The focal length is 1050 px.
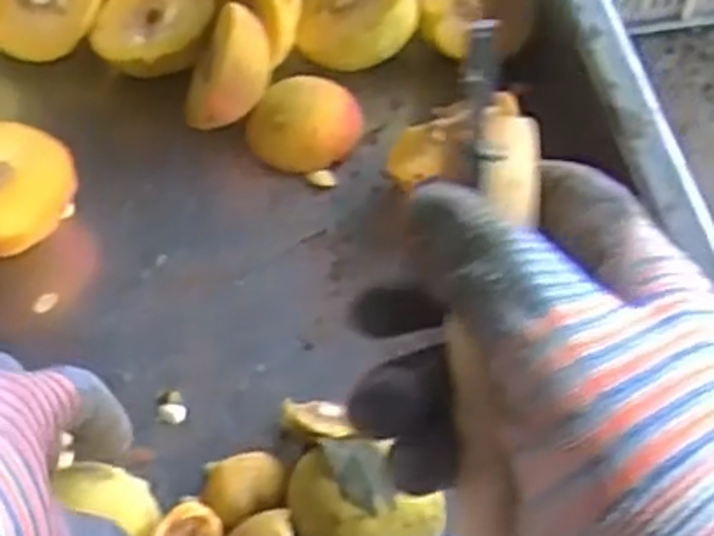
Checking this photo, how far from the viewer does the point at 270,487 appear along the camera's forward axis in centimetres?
41.3

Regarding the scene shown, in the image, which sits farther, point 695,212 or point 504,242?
point 695,212

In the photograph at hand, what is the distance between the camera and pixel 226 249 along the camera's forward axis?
19.40 inches

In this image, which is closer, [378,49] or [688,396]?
[688,396]

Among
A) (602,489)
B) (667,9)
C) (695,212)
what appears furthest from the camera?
(667,9)

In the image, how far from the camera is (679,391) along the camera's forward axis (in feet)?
0.67

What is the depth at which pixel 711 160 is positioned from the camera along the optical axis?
1.07 metres

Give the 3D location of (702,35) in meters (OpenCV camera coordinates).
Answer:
(0.369, -0.249, 1.176)

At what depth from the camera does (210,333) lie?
18.31 inches

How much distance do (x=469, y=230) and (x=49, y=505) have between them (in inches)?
6.32

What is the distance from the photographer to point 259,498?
1.348 feet

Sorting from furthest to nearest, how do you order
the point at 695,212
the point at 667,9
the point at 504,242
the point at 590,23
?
the point at 667,9
the point at 590,23
the point at 695,212
the point at 504,242

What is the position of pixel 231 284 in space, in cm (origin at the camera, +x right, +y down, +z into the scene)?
(-5.8, 0.8, 48.0)

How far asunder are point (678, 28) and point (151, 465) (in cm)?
92.7

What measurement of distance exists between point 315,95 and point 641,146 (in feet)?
0.50

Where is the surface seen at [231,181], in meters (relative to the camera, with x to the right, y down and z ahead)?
(-0.062, -0.043, 0.521)

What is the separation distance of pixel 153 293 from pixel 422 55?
192mm

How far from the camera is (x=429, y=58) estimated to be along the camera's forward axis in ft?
1.81

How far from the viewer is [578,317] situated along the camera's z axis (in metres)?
0.21

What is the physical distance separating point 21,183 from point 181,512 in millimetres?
173

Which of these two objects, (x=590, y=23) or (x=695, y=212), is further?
(x=590, y=23)

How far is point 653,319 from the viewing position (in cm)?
21.9

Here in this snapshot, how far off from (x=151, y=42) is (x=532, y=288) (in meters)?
0.36
